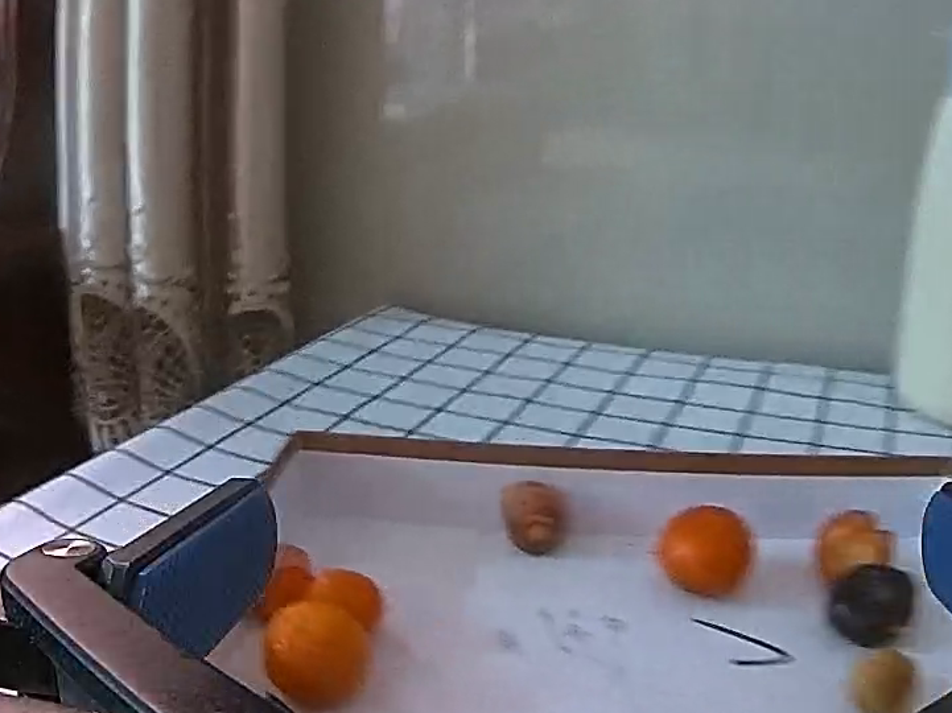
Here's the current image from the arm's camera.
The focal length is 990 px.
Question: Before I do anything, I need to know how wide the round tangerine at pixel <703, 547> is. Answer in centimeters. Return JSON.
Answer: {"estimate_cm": 4.3}

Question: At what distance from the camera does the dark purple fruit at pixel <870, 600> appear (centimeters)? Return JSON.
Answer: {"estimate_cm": 38.4}

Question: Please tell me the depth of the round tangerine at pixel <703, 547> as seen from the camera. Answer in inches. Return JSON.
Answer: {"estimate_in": 16.3}

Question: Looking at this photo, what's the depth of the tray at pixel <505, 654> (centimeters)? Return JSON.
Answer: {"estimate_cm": 37.4}

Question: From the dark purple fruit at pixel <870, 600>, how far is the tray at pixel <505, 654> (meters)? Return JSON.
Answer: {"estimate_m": 0.152}

